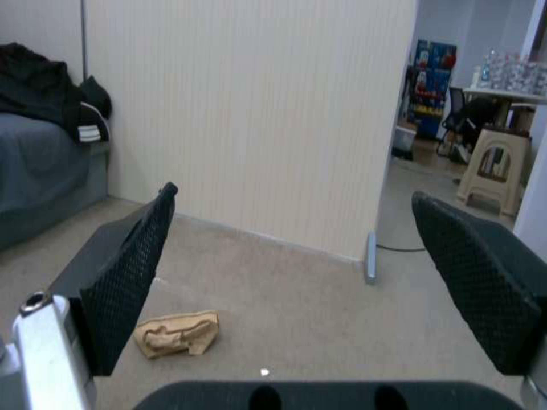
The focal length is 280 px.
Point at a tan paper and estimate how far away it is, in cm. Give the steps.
Pixel: (176, 333)
Endpoints: (134, 341), (219, 331)
Size in pixels = √((219 − 134)² + (341 − 331)²) = 86 px
Physical size ≈ 18.9 cm
Depth = focal length × physical size ÷ size in pixels = 280 × 18.9 ÷ 86 = 61.5 cm
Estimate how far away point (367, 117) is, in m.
1.05
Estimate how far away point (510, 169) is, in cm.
201.5
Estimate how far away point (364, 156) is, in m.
1.08
